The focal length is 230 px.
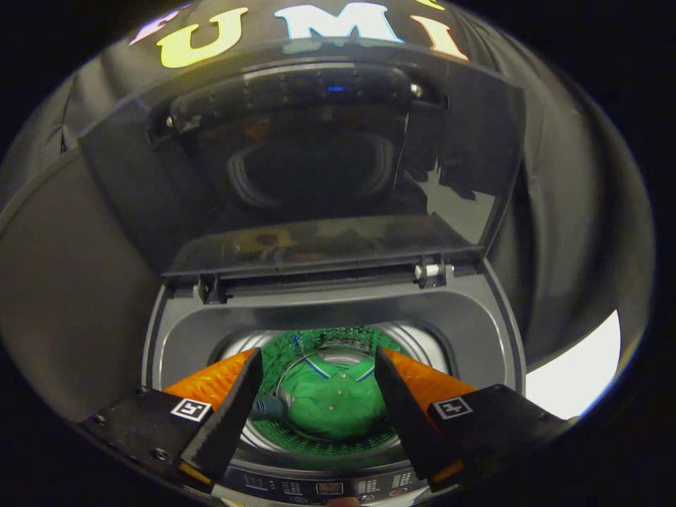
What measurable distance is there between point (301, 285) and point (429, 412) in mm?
175

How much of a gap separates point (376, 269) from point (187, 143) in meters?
0.203

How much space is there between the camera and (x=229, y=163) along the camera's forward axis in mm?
126

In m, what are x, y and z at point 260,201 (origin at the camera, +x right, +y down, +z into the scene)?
(-0.055, -0.043, 0.153)

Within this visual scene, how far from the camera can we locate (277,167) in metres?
0.134

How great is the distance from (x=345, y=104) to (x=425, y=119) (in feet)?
0.171

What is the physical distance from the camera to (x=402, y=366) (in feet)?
0.368

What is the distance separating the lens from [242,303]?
8.13 inches

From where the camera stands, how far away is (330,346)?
0.245 m

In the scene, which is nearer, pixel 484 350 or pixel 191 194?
pixel 191 194

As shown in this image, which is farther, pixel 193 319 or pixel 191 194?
pixel 193 319

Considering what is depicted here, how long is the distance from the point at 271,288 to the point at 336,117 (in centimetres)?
18.1

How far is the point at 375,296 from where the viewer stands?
210mm

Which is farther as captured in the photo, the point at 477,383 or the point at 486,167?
the point at 477,383

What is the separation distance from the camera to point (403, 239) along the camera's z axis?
0.194 meters

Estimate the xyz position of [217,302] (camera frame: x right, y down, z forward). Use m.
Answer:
(-0.120, 0.055, 0.203)

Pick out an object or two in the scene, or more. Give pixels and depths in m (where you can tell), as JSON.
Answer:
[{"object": "top-loading washing machine", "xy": [478, 330], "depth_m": 0.190}, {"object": "green polo shirt", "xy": [330, 401]}, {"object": "steel drum", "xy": [422, 341], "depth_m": 0.241}]

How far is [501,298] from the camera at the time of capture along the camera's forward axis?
182 millimetres
